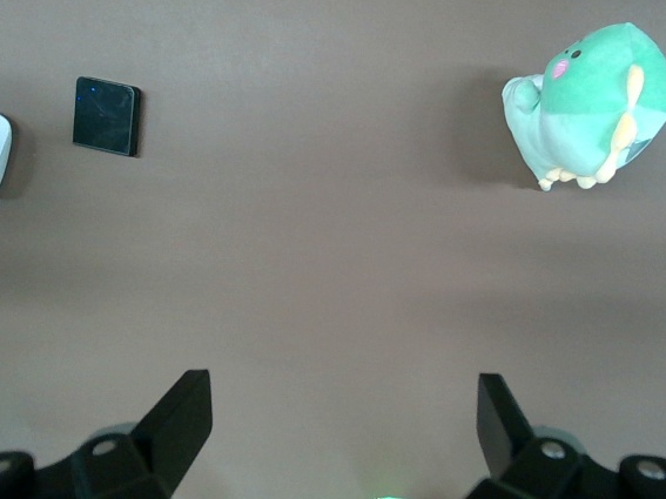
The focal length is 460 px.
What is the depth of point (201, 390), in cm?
14.4
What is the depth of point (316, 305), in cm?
59.5
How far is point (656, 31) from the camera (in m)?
0.510
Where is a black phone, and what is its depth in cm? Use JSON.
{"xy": [108, 106], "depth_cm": 54.5}
